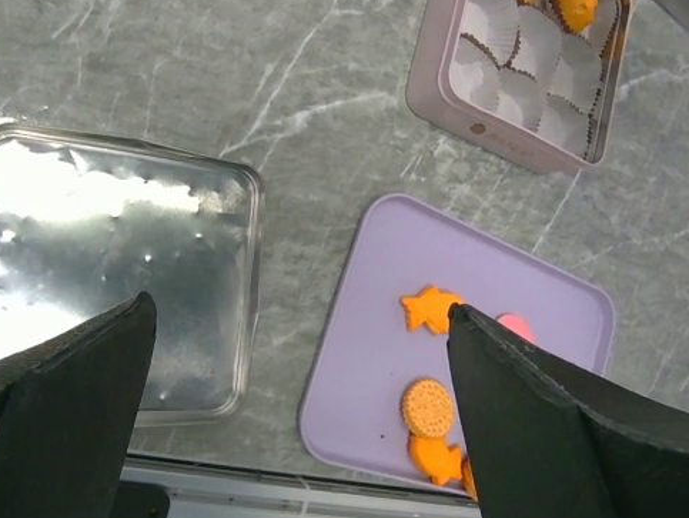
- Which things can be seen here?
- A shiny metal tray or lid, a purple tray with orange fish-shaped and round pieces and a pink piece, a pinkish tin with white paper cups, and two dark gripper fingers.
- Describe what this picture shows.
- A gripper with two dark fingers is above a grey marbled surface that holds a shiny metal tray or lid, a flat tray with small fish-shaped and round pieces, and an open tin lined with paper cups.
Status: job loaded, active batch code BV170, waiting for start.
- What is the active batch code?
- BV170
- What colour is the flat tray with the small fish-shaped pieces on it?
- Light purple
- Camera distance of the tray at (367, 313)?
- ~0.454 meters
